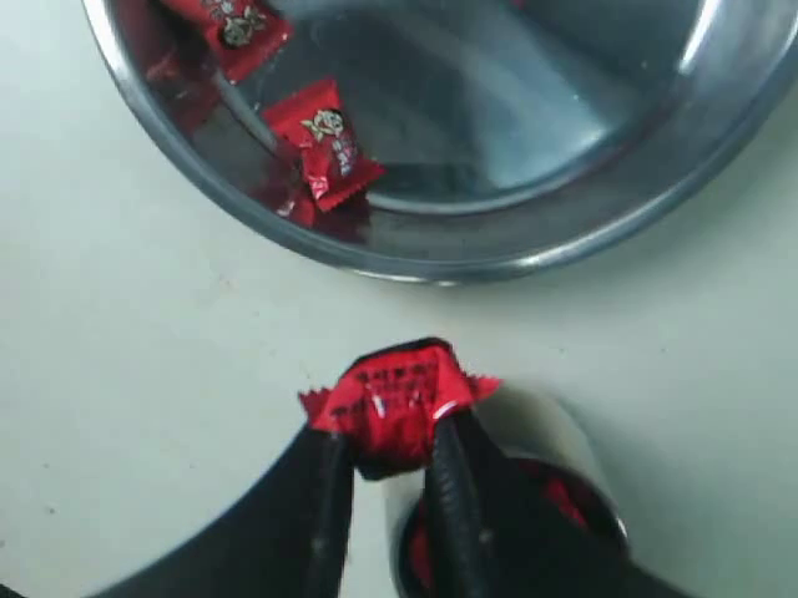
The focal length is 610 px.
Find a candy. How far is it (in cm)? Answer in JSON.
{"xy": [397, 401], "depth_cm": 9.8}
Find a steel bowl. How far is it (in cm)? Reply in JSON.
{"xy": [500, 256], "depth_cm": 19.8}
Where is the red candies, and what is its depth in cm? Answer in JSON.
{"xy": [327, 138], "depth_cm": 21.4}
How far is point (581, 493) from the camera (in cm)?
16.9
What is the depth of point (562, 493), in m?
0.171
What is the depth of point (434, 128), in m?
0.228
